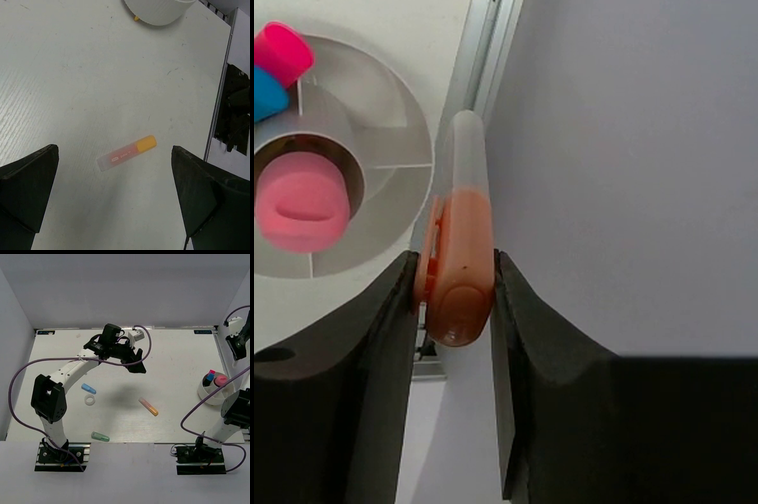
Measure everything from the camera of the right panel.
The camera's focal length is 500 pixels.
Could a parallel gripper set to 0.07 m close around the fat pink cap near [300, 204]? Yes
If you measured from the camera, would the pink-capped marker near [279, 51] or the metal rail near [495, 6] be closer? The pink-capped marker
